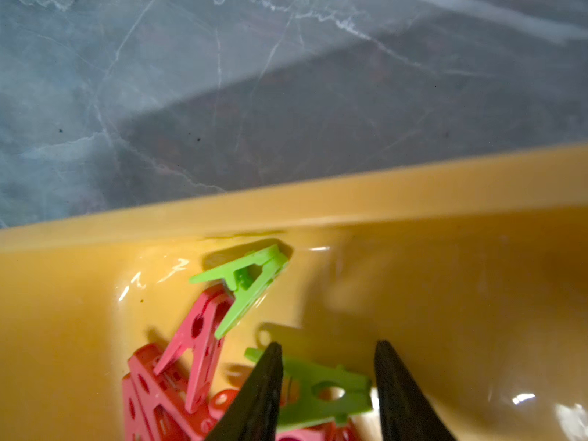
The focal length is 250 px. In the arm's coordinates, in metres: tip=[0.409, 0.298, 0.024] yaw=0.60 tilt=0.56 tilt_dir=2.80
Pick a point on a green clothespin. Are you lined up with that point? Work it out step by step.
Green clothespin: pixel (324, 394)
Where the gripper would land: (327, 345)
Error right in the image ≈ 0.000 m
Error up in the image ≈ -0.017 m
Image right, in the arm's axes = (cos(yaw), sin(yaw)) = (cos(0.60), sin(0.60)) = (0.825, 0.565)
Image up, in the arm's axes = (-sin(yaw), cos(yaw)) = (-0.565, 0.825)
Move = error right × image right + error up × image up = 0.000 × (0.825, 0.565) + (-0.017) × (-0.565, 0.825) = (0.010, -0.014) m
New position = tip + move = (0.409, 0.298) + (0.010, -0.014) = (0.419, 0.284) m
Distance to move = √(0.010² + (-0.014)²) = 0.017 m
Lined up (within 0.02 m)? 0.017 < 0.02, so yes
